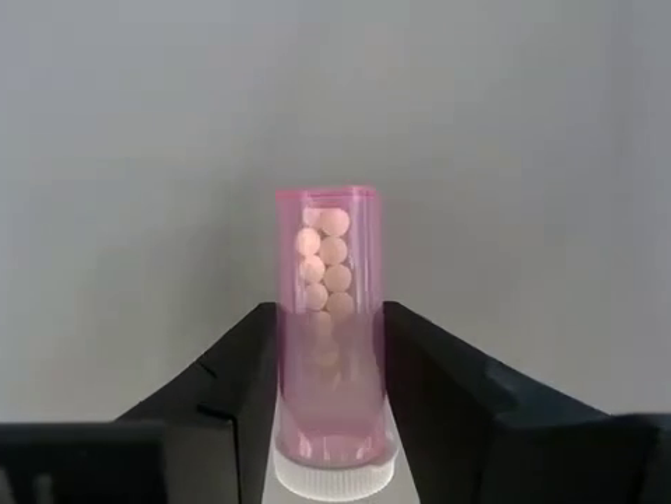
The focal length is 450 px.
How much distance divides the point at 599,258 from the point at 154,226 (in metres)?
0.133

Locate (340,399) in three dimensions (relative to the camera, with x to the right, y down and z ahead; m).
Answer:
(0.001, 0.031, 0.099)

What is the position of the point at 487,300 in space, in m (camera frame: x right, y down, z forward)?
(0.045, 0.014, 0.141)

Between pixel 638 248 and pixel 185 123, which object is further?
pixel 638 248

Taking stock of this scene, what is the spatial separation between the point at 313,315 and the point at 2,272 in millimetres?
89

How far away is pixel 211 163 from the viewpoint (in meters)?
0.126

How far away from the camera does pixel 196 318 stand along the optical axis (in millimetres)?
128

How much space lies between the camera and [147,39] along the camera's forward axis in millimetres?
121

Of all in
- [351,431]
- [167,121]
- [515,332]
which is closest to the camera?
[351,431]

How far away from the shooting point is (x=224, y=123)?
0.126 meters

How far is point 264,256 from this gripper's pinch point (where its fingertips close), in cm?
3.3

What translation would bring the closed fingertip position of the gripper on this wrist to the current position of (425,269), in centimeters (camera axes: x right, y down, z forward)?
(2.5, -1.3, 2.8)

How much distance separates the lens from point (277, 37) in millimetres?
127

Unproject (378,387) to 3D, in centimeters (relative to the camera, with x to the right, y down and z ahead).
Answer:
(0.9, 2.9, 10.1)

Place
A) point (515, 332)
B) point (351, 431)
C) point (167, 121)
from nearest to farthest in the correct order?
point (351, 431)
point (167, 121)
point (515, 332)

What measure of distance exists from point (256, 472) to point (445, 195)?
3.72 inches

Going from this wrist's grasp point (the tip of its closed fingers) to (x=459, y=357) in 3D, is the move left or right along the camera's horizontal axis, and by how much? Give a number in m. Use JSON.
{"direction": "right", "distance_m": 0.020}

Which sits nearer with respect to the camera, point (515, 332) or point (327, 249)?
point (327, 249)

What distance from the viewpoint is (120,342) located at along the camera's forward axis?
4.90 inches

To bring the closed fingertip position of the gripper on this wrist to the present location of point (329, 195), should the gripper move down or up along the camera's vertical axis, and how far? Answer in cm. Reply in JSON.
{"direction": "up", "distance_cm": 3.1}

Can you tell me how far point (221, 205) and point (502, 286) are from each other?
0.283ft

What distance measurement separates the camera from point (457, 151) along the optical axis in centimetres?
13.7

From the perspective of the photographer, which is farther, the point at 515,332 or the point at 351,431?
the point at 515,332

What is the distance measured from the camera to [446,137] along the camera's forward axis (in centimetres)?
13.6

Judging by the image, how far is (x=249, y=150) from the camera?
12.7 cm

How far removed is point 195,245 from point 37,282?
0.045 meters
